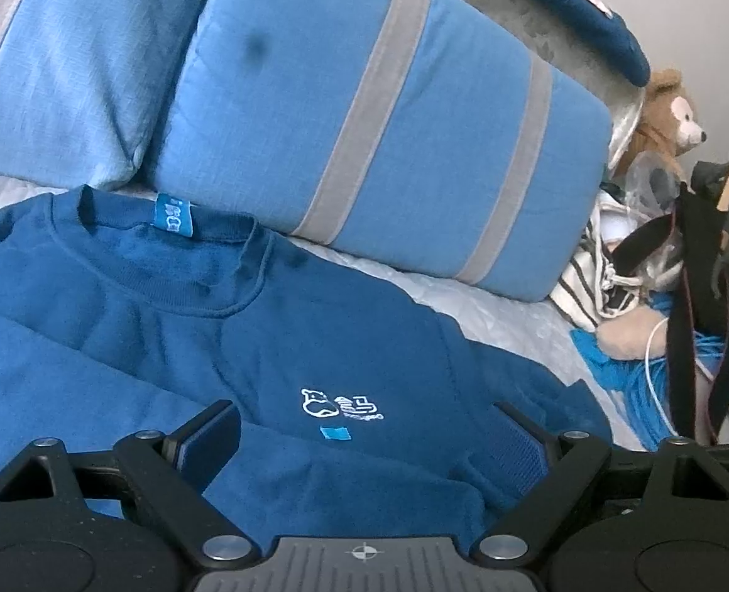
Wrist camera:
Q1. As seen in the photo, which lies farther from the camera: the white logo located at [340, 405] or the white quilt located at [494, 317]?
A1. the white quilt

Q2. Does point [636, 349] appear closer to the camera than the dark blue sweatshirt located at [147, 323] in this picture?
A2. nope

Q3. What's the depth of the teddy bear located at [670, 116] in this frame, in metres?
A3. roughly 0.813 m

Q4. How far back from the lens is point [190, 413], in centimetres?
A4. roughly 22.5 cm

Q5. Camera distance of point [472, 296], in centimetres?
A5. roughly 54.4 cm

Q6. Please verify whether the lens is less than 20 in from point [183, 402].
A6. yep

